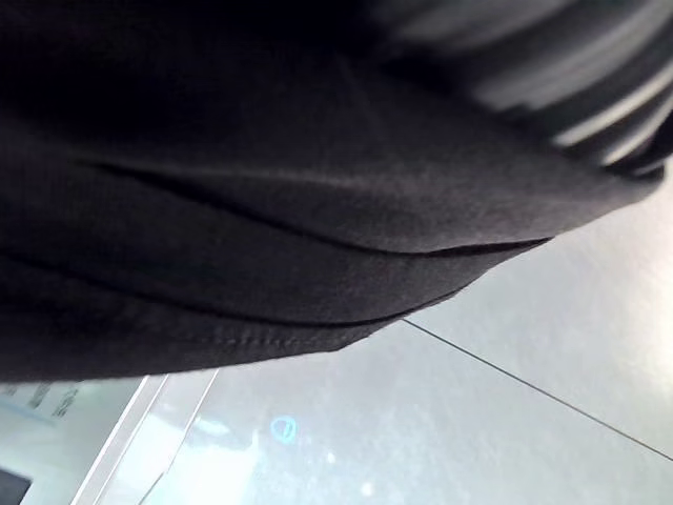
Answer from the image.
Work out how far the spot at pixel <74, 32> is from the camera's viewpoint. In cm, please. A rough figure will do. 4cm
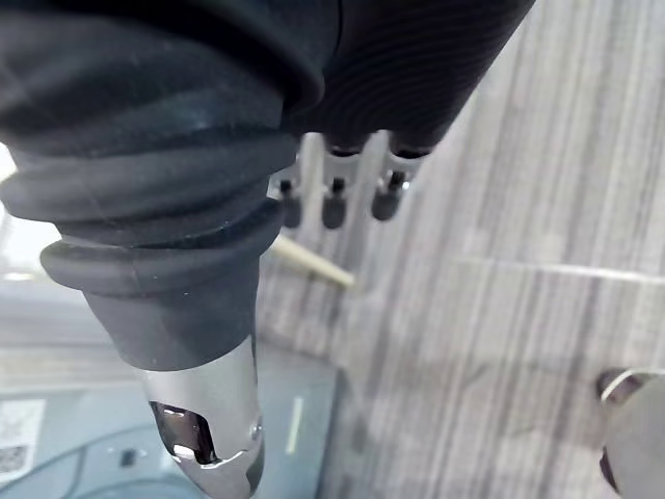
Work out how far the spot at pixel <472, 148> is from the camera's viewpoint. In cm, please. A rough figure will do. 60cm
